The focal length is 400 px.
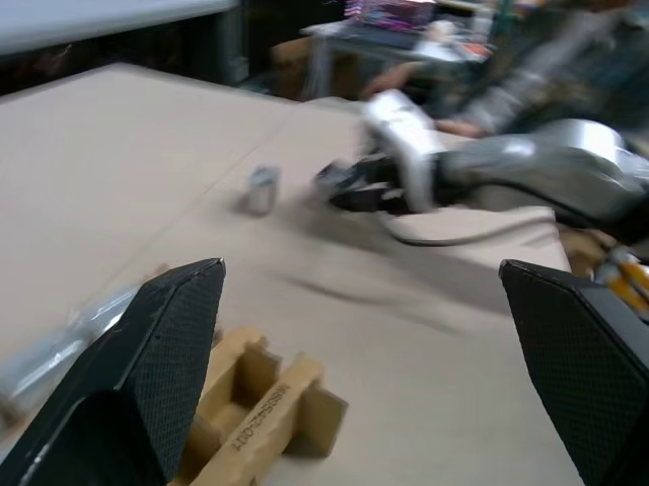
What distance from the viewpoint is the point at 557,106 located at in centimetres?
84.9

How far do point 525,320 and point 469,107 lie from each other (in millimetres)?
947

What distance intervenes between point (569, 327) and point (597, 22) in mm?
1055

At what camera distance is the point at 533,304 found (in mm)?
87

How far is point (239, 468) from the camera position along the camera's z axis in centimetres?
18.5

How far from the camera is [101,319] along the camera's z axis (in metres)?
0.231

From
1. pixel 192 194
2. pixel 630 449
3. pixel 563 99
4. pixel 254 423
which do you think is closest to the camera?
pixel 630 449

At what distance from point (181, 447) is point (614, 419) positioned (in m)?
0.075

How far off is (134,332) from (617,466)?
8.0 cm

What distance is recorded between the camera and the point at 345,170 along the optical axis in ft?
1.392

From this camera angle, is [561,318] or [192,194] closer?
[561,318]

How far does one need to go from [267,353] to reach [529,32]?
3.327ft

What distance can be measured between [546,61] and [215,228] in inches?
33.72

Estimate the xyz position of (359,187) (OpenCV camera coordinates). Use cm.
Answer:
(3.5, -5.7, 40.3)

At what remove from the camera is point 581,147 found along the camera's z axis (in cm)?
28.2

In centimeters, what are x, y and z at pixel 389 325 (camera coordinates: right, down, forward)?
(5.1, 6.3, 31.4)

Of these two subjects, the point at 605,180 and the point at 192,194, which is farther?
the point at 192,194

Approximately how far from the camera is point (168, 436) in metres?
0.069

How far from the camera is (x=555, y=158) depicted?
0.294 metres

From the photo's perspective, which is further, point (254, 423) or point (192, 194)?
point (192, 194)

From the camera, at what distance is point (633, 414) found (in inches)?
2.38

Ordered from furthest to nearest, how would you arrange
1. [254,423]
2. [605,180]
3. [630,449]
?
[605,180]
[254,423]
[630,449]

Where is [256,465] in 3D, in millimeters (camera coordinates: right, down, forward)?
(-34, 110, 197)
